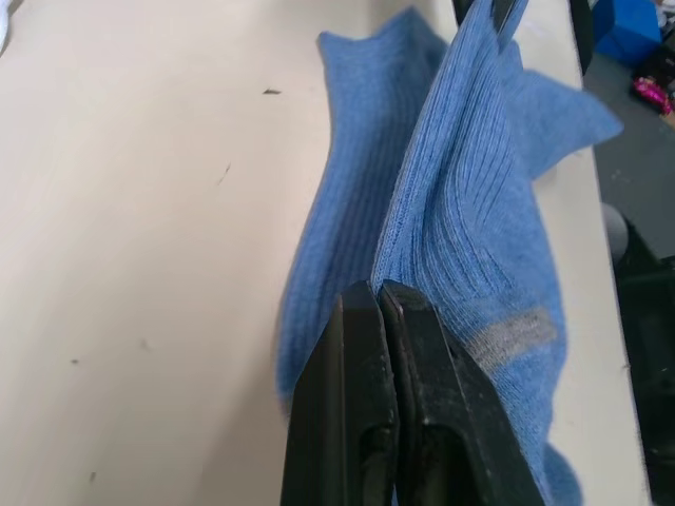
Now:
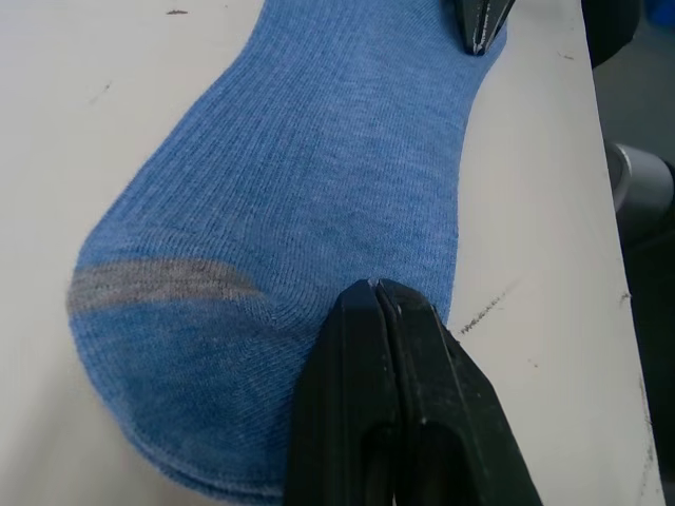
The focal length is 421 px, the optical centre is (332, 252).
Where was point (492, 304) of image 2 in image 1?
hidden
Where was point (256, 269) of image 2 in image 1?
hidden
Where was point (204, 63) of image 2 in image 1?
[303, 150]
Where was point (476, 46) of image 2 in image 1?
moved
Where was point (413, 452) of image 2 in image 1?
on the gripper
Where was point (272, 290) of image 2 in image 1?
hidden
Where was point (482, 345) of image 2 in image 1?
hidden
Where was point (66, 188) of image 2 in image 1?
[216, 270]
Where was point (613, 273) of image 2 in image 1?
[611, 342]
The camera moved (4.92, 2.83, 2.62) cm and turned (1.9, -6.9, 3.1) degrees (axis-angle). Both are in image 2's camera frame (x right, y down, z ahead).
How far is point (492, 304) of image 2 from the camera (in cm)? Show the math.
Same point in image 1: hidden, so can't triangulate
Depth by eye ≈ 11.2 cm
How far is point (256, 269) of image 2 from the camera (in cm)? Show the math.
Same point in image 1: hidden, so can't triangulate
Depth by eye ≈ 9.2 cm
